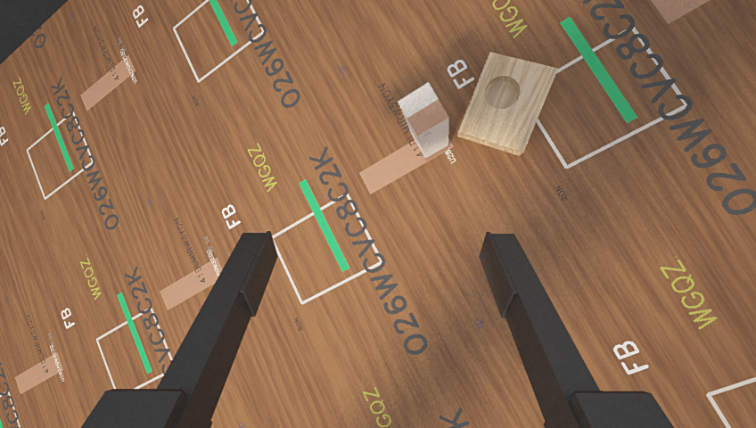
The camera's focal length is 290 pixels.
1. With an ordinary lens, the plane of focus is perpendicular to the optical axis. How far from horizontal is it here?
approx. 13 degrees
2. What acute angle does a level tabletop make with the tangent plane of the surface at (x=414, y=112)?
approx. 0 degrees
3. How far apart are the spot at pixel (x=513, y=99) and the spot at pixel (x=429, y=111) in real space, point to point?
approx. 9.9 centimeters
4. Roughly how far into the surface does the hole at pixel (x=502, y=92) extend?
approx. 0.8 centimeters
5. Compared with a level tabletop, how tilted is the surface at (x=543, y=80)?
approx. 0 degrees
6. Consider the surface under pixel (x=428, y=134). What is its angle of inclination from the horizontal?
approx. 89 degrees
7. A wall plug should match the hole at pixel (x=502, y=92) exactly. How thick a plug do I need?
approx. 2.5 centimeters
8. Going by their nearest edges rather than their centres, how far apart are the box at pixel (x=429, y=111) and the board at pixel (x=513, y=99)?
approx. 1.1 centimeters
